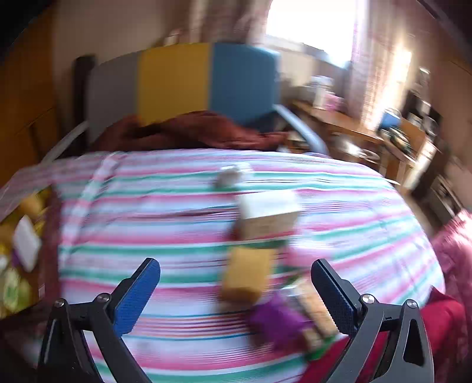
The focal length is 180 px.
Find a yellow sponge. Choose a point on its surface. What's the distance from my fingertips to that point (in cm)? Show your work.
Where the fingertips would meet: at (236, 256), depth ≈ 12.9 cm
Yellow sponge: at (246, 275), depth ≈ 20.2 cm
Forward = object depth - fingertip depth = 20.2 - 12.9 = 7.3 cm
Right of the fingertips ≈ 1.2 cm
Down from the fingertips ≈ 4.4 cm
Straight-line distance = √(forward² + right² + down²) = √(7.3² + 1.2² + 4.4²) = 8.6 cm
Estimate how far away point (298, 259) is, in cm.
23.1
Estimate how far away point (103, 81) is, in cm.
63.2
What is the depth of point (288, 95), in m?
1.115
